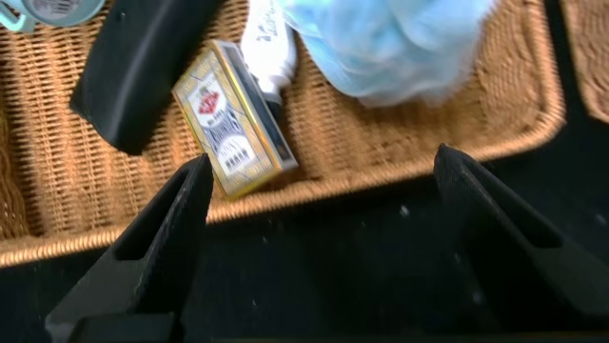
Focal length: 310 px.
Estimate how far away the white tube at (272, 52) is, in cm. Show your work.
Actual size ≈ 3.8 cm
Edges: (242, 52), (296, 52)
Apparent size = 296 - 242 = 54 px
Distance from the camera = focal length · actual size / apparent size = 310 · 3.8 / 54 = 21.8 cm
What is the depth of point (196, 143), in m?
0.245
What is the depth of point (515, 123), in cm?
20.7
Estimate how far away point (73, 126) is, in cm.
24.7
